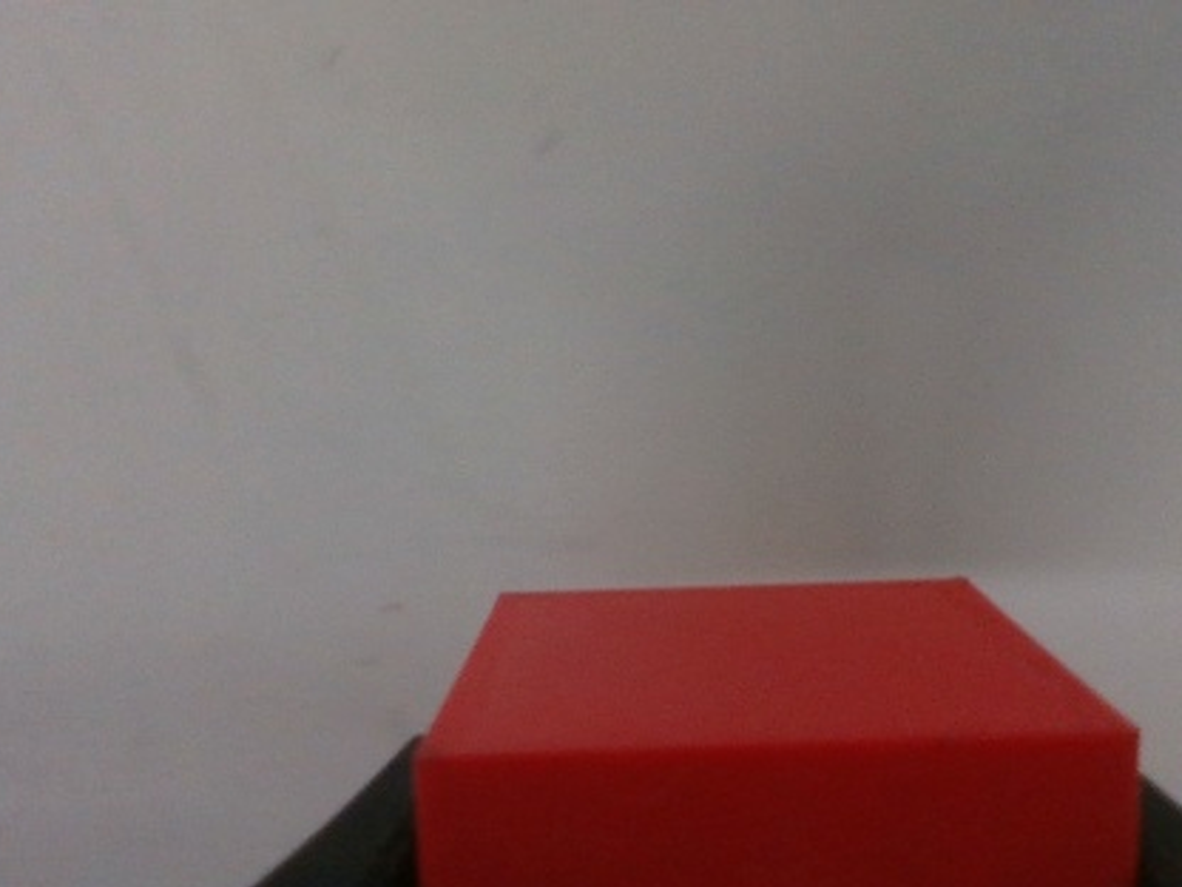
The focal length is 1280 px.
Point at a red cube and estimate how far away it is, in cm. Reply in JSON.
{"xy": [779, 786], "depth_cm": 9.4}
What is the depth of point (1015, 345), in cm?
17.3
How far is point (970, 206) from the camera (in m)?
0.171
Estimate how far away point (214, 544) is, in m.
0.165
